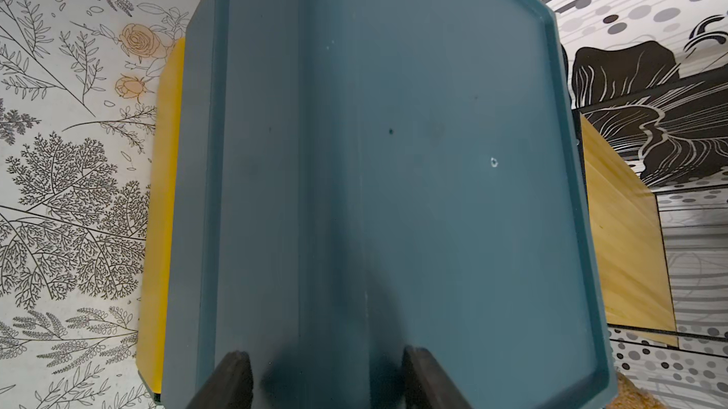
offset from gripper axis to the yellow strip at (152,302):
0.103m to the left, 0.076m down
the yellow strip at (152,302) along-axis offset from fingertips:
0.091m
